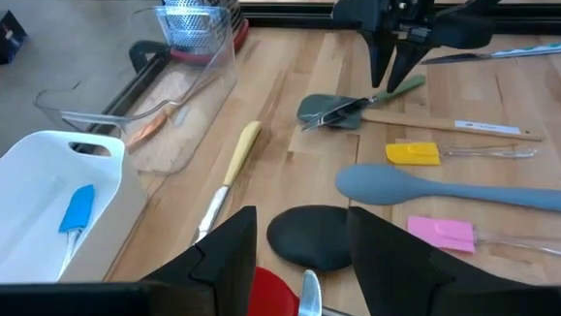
- The black spoon at pixel (315, 234) or the worktop at pixel (281, 113): which one is nearer the camera?
= black spoon
- Pixel (554, 123) — depth (cm)? Roughly is fine. Leave out the unit.
= 39
- The worktop at pixel (281, 113) and pixel (228, 152): distance (cm)? Roughly is fine. Leave out the unit.
= 10
- which one closer to camera, pixel (32, 54) or pixel (296, 128)?
= pixel (296, 128)
- Which lies at a shorter distance from the camera: pixel (145, 50) or pixel (421, 79)?
= pixel (421, 79)
- Where along the depth axis is pixel (228, 152), counting from the camera (cm)? Roughly is fine. Leave out the unit.
= 41
